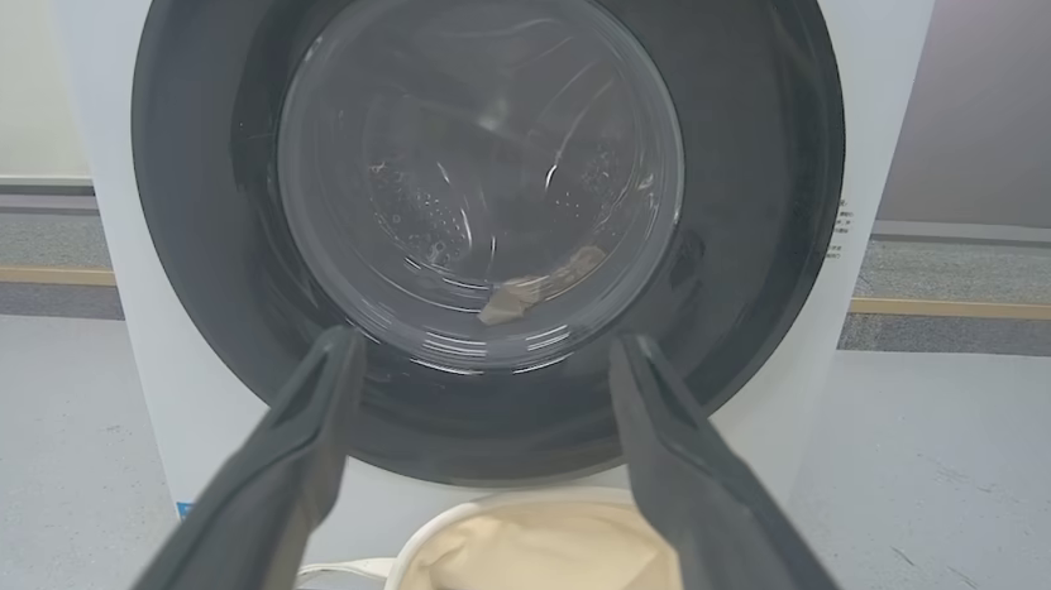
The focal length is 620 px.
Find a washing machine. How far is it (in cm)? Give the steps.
Pixel: (495, 73)
Opposite edges: (98, 199), (878, 199)
Span in pixels = 878 - 98 = 780 px
True span ≈ 58.3 cm
Distance from the camera = focal length * true span / span in pixels = 620 * 58.3 / 780 = 46.3 cm
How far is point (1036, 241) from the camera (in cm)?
132.3
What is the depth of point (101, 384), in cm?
109.6
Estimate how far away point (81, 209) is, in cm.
156.6
